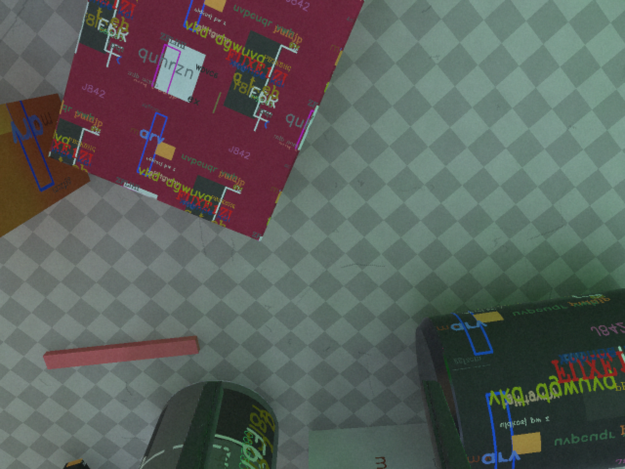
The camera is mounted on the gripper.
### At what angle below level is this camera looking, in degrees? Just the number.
69

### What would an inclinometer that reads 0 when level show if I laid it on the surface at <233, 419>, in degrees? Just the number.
90

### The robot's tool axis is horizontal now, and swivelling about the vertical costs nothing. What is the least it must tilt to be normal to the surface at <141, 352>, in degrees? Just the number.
90

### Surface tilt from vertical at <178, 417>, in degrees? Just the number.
0

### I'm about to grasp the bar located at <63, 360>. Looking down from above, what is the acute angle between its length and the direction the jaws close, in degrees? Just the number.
6

